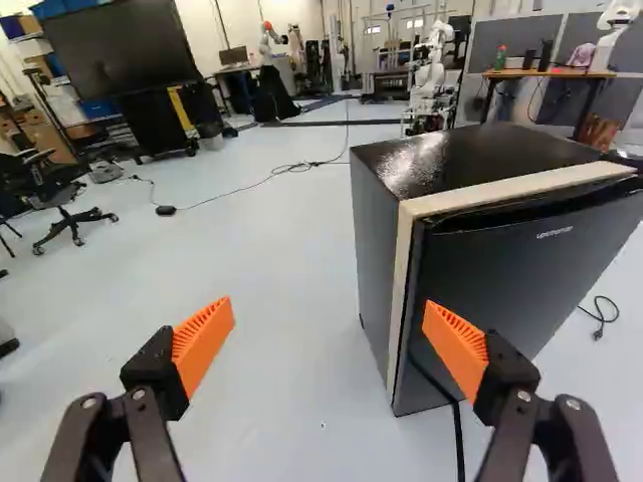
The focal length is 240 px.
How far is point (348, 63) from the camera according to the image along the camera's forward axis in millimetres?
7273

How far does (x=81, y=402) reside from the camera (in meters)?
0.096

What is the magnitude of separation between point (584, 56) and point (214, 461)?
397.0cm

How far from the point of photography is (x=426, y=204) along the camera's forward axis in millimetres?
387

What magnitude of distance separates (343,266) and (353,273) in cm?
8.6

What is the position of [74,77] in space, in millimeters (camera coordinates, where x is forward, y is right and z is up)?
(2824, -3173, 2138)

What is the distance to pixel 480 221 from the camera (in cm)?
36.4

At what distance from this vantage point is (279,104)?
5370mm

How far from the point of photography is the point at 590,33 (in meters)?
2.091

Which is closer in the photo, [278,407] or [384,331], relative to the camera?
[384,331]

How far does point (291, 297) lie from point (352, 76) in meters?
8.429

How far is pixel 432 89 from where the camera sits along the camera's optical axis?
2.441 m

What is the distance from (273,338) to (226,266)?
69.7 centimetres

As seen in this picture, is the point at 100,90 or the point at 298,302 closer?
the point at 298,302

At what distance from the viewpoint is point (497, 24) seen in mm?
2380

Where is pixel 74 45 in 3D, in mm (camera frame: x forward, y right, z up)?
(2622, -2992, 2392)

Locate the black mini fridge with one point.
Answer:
[380,271]

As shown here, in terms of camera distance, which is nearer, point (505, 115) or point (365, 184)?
point (365, 184)
